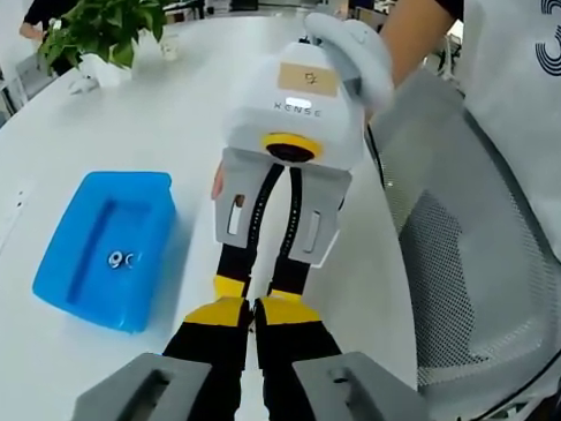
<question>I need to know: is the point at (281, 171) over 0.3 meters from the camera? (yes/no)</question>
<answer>no</answer>
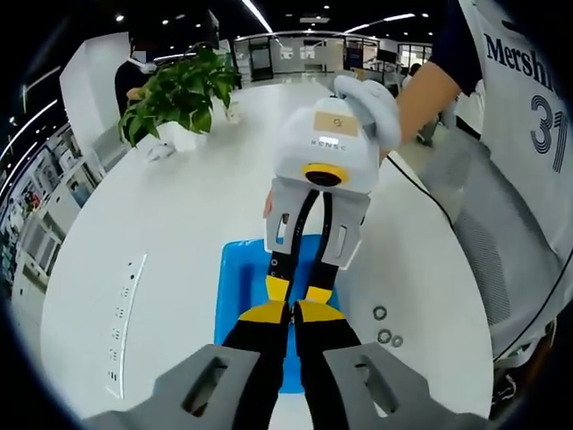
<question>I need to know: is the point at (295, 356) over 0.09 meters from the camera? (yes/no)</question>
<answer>yes</answer>
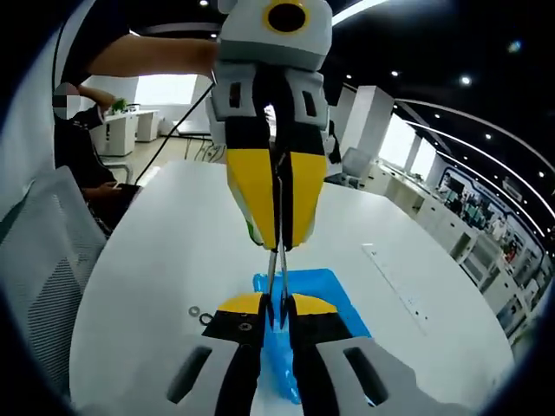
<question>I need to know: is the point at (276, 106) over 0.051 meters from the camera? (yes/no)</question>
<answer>yes</answer>
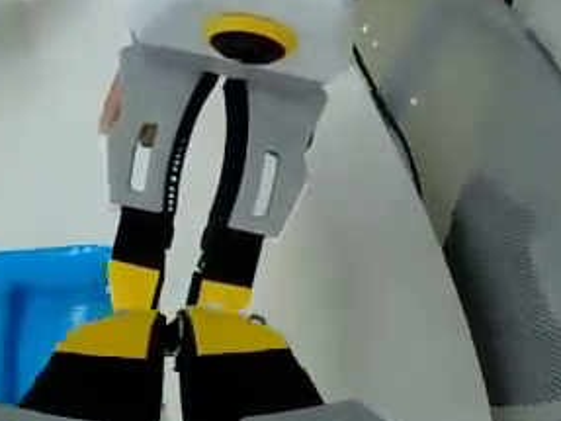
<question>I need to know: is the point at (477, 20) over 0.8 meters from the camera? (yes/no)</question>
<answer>no</answer>
